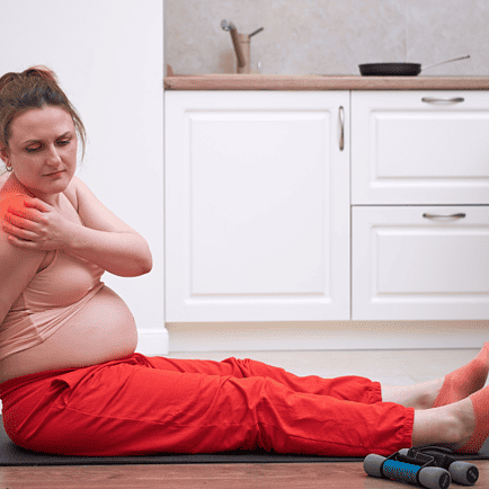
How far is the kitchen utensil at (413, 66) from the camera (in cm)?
286.1
